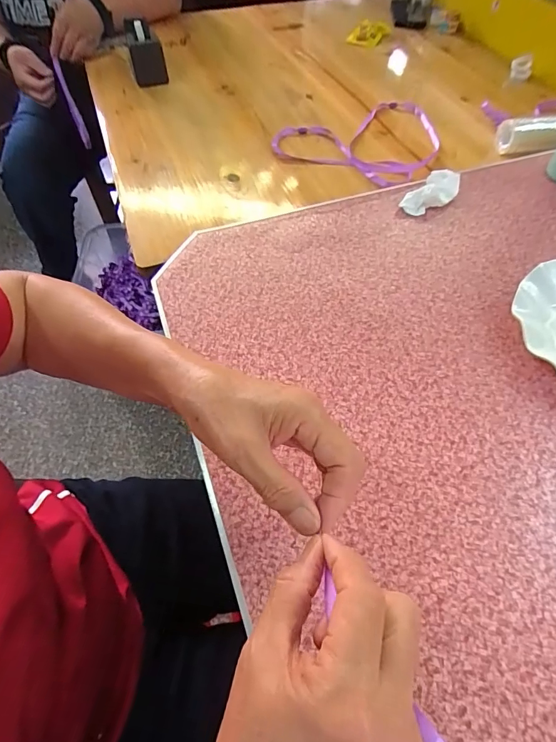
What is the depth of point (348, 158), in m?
0.676
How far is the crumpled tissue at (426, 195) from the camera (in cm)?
53.4
